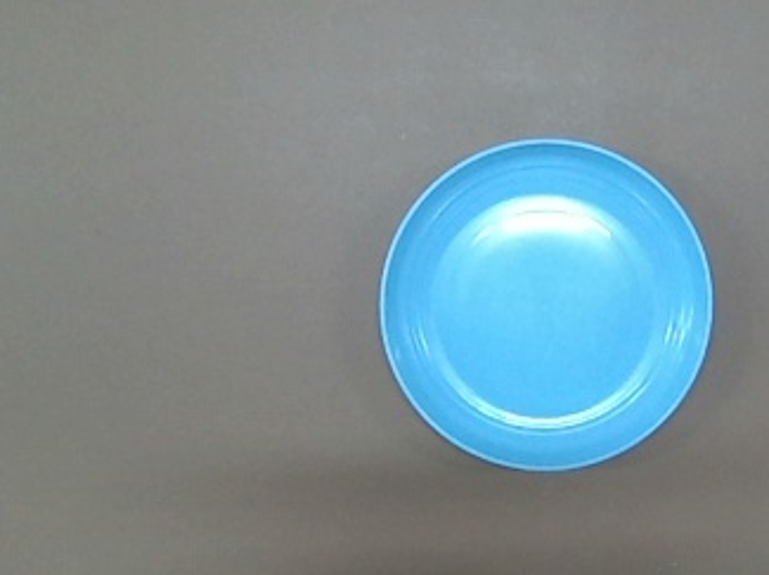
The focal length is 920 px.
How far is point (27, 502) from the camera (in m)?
0.593
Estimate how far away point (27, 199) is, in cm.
57.1
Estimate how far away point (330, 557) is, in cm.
59.2
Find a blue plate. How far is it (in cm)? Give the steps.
Position in the image: (545, 292)
Edges: (382, 305), (711, 305)
Size in the image = 711 - 382 = 329 px
Real size ≈ 19.6 cm
Depth = focal length × real size / size in the image = 920 × 19.6 / 329 = 54.8 cm
